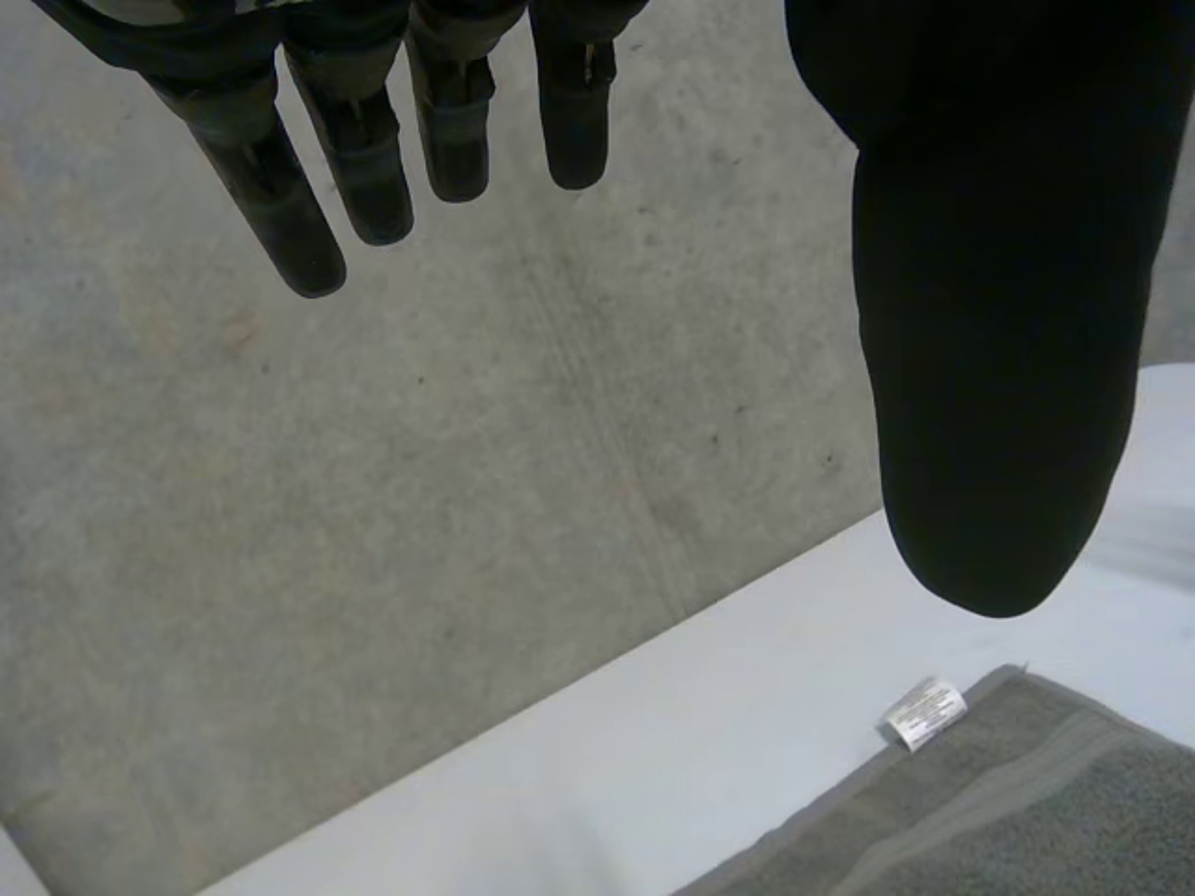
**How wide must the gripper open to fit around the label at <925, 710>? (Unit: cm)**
3.2 cm

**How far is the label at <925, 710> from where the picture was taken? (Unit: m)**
0.454 m

